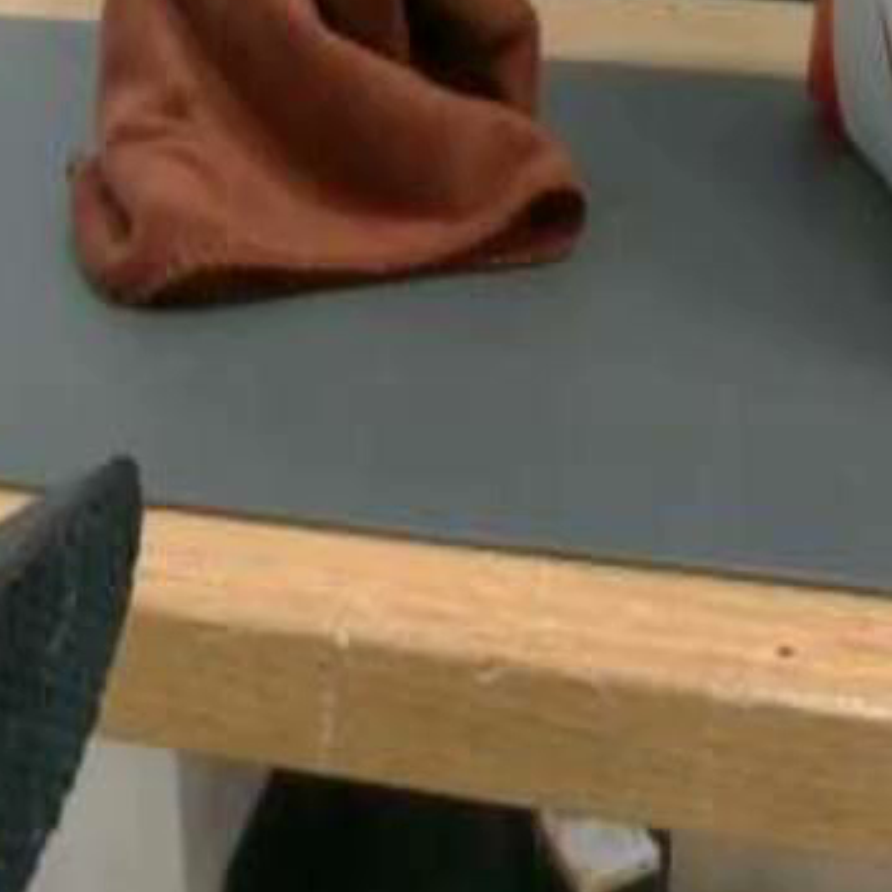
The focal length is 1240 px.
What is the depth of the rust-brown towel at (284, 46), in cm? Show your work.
Actual size ≈ 12.5 cm
Opposite edges: (100, 68), (534, 17)
Apparent size = √((534 − 100)² + (68 − 17)²) = 437 px
Distance = focal length × actual size ÷ apparent size = 1240 × 12.5 ÷ 437 = 35.5 cm
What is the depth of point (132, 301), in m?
0.313
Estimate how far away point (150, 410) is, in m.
0.265
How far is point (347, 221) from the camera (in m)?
0.349
